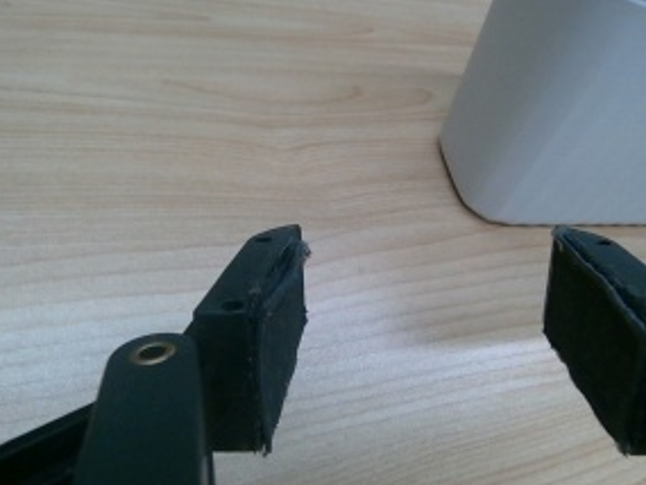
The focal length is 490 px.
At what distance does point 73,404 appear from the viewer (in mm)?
151

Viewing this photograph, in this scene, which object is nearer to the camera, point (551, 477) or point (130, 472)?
point (130, 472)

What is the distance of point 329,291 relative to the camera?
188 mm

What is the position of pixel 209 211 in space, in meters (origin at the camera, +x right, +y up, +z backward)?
(-0.044, 0.012, -0.201)

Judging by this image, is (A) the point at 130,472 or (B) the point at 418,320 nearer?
(A) the point at 130,472

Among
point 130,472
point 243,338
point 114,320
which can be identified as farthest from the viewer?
point 114,320

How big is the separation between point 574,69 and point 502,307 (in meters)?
0.10

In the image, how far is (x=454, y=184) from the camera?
234 millimetres

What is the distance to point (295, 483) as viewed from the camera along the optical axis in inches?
5.77

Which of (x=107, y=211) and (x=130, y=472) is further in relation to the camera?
(x=107, y=211)

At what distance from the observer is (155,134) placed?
0.22 m

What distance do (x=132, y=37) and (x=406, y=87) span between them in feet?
0.48

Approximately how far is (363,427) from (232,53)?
0.20 m

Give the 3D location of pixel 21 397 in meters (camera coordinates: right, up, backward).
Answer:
(-0.085, -0.044, -0.150)

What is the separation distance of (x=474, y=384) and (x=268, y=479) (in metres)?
0.08

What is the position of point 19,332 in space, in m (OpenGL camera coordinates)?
(-0.092, -0.027, -0.162)

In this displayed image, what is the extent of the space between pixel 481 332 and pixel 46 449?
156 mm

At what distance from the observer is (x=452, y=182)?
0.772 feet

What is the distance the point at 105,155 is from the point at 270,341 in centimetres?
16.1

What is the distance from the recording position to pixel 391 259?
201 millimetres

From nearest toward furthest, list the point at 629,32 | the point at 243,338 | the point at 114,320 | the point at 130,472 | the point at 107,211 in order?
the point at 130,472
the point at 243,338
the point at 629,32
the point at 114,320
the point at 107,211

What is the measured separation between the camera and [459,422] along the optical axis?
164 millimetres

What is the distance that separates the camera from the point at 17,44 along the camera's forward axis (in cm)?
24.0
